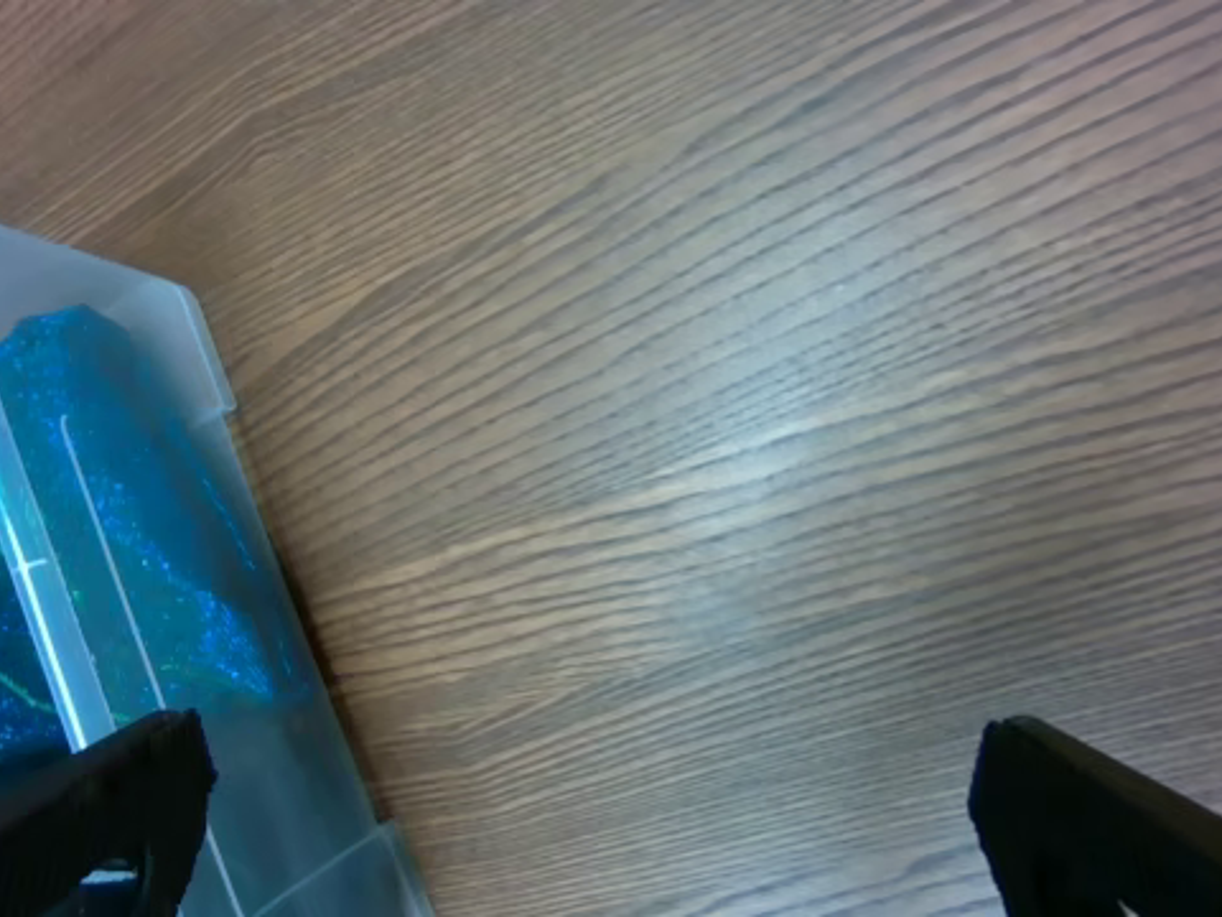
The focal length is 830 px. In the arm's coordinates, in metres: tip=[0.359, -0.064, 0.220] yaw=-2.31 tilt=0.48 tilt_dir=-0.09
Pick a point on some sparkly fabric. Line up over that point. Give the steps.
Sparkly fabric: at (171, 587)
Where the gripper would land: (777, 520)
Gap right in the picture ≈ -0.221 m
Gap up in the picture ≈ -0.029 m
Picture right, in the arm's axes = (cos(yaw), sin(yaw)) = (cos(-2.31), sin(-2.31)) = (-0.674, -0.739)
Picture up, in the arm's axes = (-sin(yaw), cos(yaw)) = (0.739, -0.674)
Move = gap right * picture right + gap up * picture up = -0.221 * (-0.674, -0.739) + (-0.029) * (0.739, -0.674) = (0.128, 0.183) m
Goal = tip + move = (0.359, -0.064) + (0.128, 0.183) = (0.487, 0.119) m
Length of the move = sqrt(0.128^2 + 0.183^2) = 0.223 m
Already lined up (within 0.02 m)? 0.223 >= 0.02, so no
